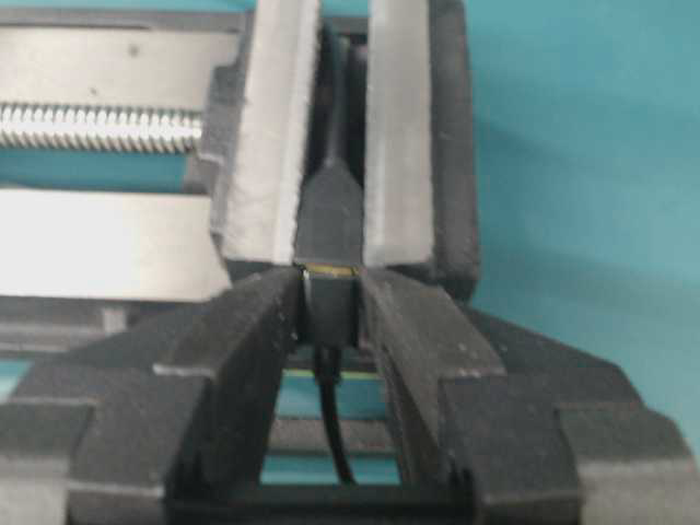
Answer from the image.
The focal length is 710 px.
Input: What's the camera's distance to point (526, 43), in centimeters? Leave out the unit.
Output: 31.2
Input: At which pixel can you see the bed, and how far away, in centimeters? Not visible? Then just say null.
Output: null
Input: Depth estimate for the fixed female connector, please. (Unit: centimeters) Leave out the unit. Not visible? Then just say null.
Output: 18.1
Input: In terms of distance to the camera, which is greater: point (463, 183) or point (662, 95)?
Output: point (662, 95)
